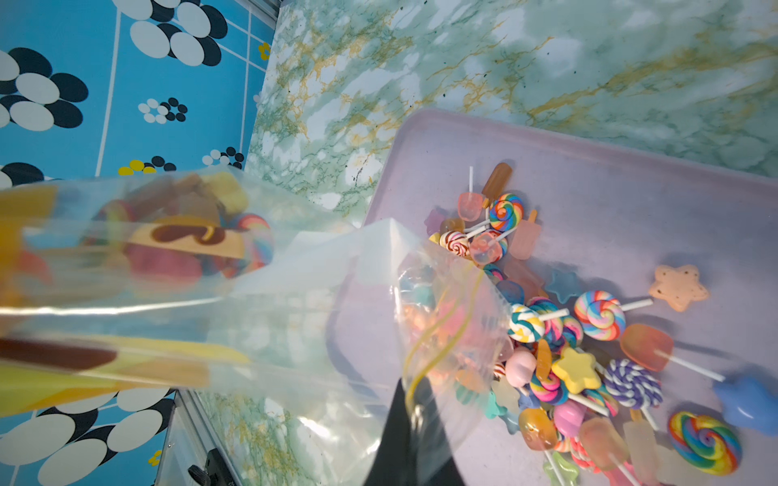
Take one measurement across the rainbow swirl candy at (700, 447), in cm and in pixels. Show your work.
Physical size ≈ 2.5 cm
Opposite edges: (691, 464), (716, 420)
Apparent size = √((716 − 691)² + (464 − 420)²) = 51 px
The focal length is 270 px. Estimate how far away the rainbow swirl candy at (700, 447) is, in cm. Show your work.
Distance = focal length × physical size / apparent size = 270 × 2.5 / 51 = 13.2 cm
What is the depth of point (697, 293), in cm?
14.4
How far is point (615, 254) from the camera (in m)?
0.173
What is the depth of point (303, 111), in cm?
41.3
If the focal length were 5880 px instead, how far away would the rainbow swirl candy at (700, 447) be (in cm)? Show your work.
Distance = focal length × physical size / apparent size = 5880 × 2.5 / 51 = 288.2 cm
